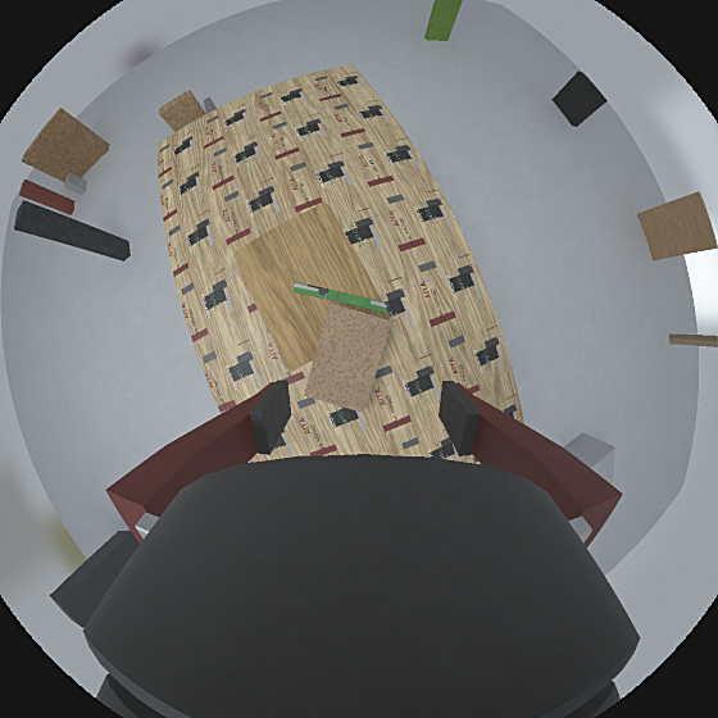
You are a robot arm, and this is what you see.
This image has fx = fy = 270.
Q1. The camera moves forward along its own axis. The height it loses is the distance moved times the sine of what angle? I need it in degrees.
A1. 85

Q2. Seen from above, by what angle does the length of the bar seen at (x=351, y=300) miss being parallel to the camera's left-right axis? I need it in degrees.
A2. 13

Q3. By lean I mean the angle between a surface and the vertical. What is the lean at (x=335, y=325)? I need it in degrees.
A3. 90

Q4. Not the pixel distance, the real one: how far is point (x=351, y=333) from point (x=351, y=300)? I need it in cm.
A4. 7

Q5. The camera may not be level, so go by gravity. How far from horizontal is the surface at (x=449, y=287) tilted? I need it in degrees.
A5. 0

